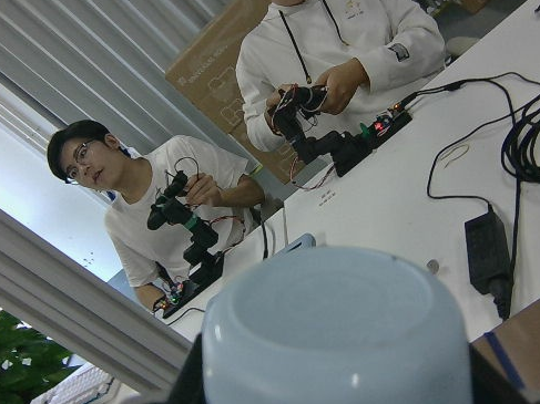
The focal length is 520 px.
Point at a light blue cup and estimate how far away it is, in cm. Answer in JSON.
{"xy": [329, 340], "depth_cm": 10.7}
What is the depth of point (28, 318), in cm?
43.4
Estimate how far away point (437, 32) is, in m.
1.423
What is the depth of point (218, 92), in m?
2.862
